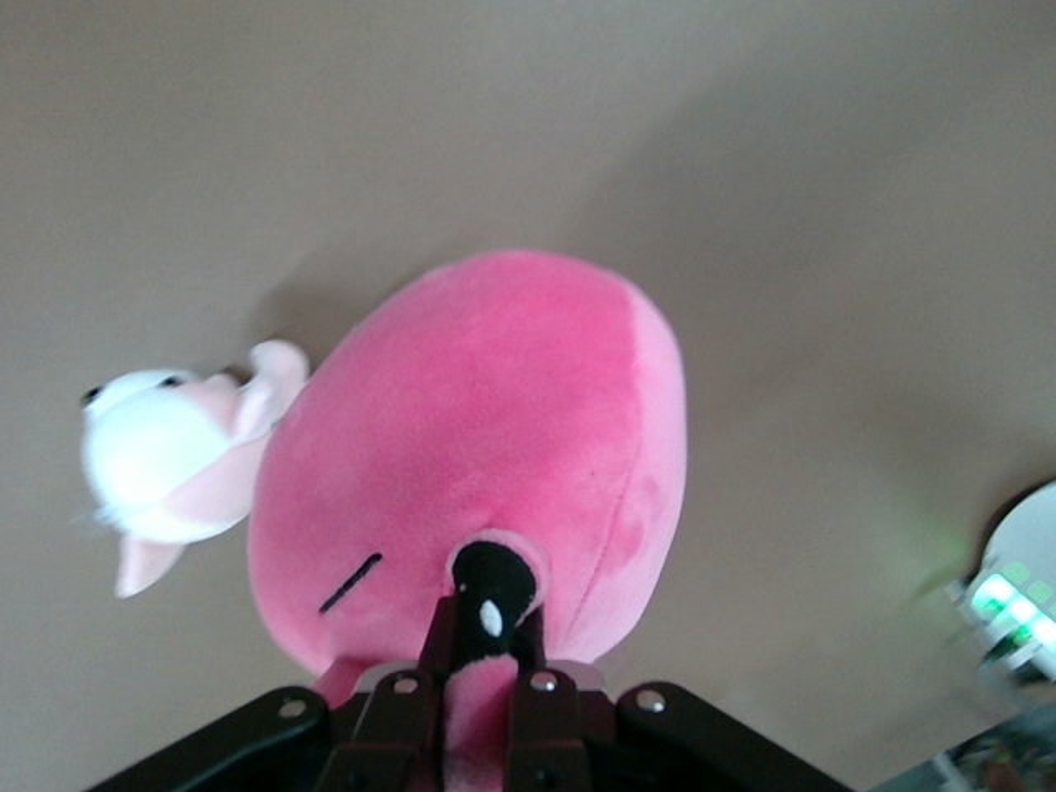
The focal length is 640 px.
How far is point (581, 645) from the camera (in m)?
0.162
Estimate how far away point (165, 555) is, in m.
0.410
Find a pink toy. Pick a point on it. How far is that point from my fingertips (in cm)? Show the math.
Where the fingertips would meet: at (489, 631), depth ≈ 16.4 cm
Pink toy: at (500, 408), depth ≈ 17.0 cm
Forward = object depth - fingertip depth = 17.0 - 16.4 = 0.6 cm
Right of the fingertips ≈ 0.3 cm
Down from the fingertips ≈ -5.7 cm
Total distance = sqrt(forward^2 + right^2 + down^2) = sqrt(0.6^2 + 0.3^2 + (-5.7)^2) = 5.7 cm
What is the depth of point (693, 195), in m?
0.467
